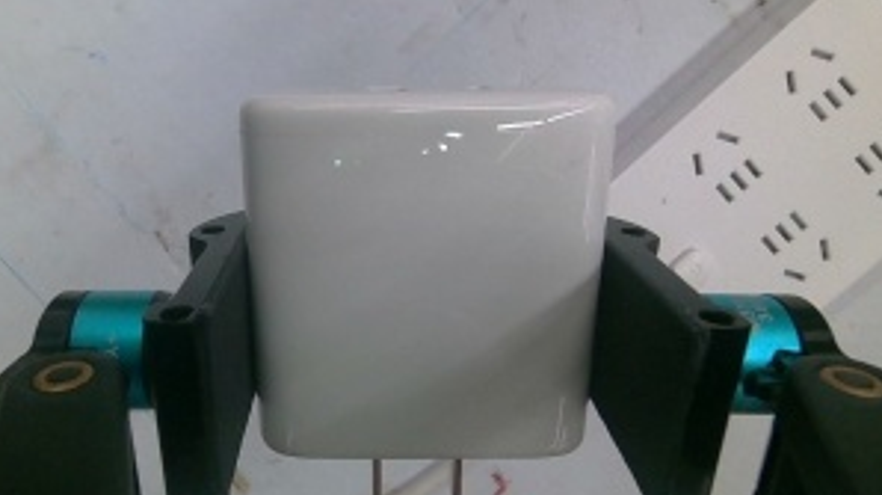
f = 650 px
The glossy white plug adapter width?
From the image, the width of the glossy white plug adapter is estimated at 5.0cm.
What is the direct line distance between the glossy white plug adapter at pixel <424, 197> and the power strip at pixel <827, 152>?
From the glossy white plug adapter at pixel <424, 197> to the power strip at pixel <827, 152> it is 20.7cm.
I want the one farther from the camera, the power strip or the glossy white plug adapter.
Of the power strip and the glossy white plug adapter, the one farther from the camera is the power strip.
